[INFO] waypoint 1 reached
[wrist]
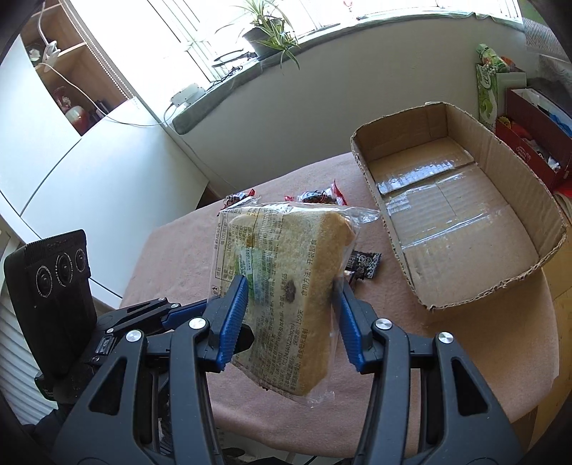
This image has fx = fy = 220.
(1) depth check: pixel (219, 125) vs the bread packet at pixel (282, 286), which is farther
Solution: pixel (219, 125)
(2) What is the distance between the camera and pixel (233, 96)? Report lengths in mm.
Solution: 628 mm
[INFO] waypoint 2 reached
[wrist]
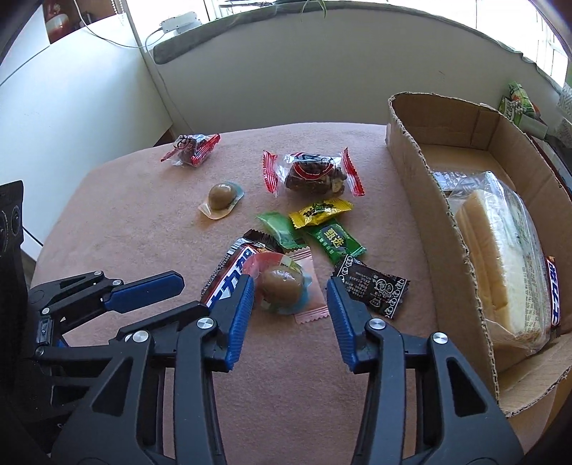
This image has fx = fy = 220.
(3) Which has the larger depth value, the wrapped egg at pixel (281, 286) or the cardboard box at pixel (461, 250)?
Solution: the wrapped egg
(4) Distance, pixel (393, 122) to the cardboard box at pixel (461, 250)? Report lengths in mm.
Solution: 125 mm
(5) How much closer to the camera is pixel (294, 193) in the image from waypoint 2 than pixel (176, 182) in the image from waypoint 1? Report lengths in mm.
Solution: 572 mm
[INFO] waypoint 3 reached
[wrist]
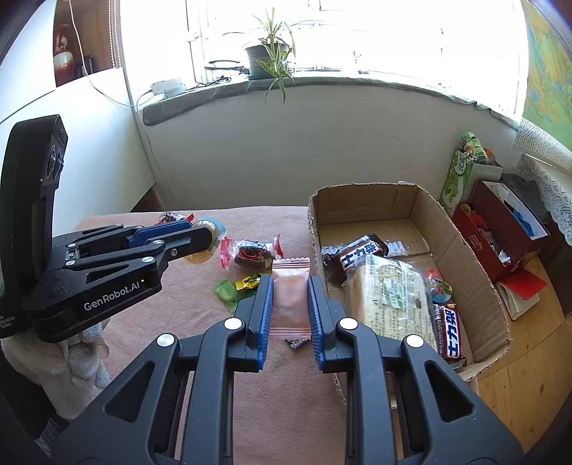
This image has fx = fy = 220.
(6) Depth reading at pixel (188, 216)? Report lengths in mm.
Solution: 377 mm
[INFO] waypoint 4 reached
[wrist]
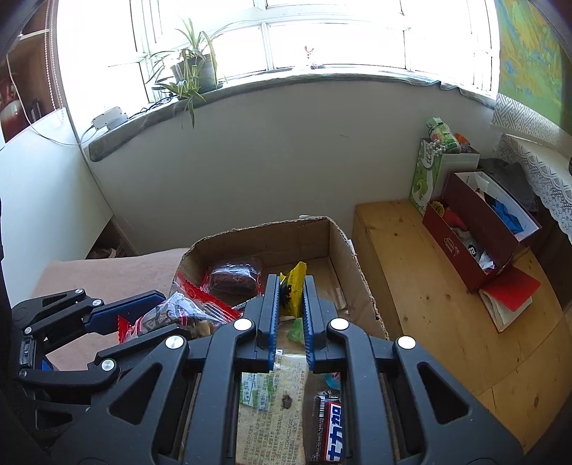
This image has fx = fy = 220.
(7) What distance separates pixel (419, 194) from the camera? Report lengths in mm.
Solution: 648 mm
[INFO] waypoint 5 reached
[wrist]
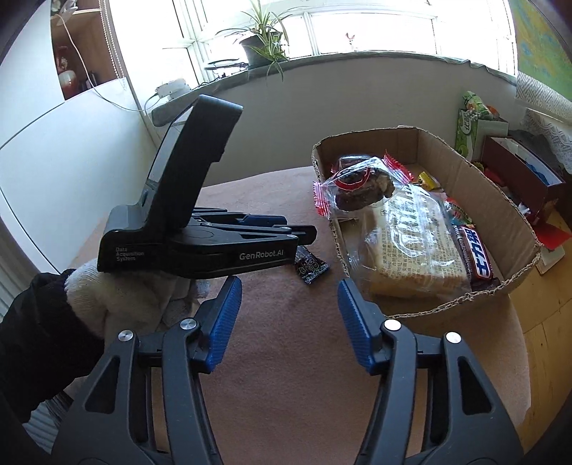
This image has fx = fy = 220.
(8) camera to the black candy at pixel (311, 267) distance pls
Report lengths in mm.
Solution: 209 mm
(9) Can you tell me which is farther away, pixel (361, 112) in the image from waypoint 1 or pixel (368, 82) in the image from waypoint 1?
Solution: pixel (361, 112) in the image from waypoint 1
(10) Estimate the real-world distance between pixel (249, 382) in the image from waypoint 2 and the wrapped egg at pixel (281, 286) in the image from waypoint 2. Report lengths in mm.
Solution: 67 mm
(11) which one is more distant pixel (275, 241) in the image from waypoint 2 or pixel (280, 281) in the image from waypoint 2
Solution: pixel (275, 241) in the image from waypoint 2
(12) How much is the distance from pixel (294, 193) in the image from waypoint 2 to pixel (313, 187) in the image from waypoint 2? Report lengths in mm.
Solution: 25 mm
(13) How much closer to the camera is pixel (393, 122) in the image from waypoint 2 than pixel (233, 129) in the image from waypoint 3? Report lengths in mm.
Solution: 492 mm
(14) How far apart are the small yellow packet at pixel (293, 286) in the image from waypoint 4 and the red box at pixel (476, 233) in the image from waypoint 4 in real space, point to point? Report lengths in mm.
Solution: 610 mm
